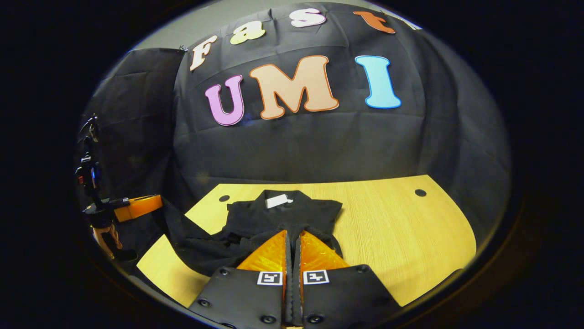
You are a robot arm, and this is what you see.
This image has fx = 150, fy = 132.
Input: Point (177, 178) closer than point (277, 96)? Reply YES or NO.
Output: NO
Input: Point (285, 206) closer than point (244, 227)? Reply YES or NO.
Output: NO
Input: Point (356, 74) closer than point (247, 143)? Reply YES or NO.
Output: YES
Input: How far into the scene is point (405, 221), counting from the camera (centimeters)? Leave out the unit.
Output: 31
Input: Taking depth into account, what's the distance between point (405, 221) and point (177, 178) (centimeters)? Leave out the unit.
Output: 117
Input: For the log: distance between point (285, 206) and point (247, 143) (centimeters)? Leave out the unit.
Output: 42
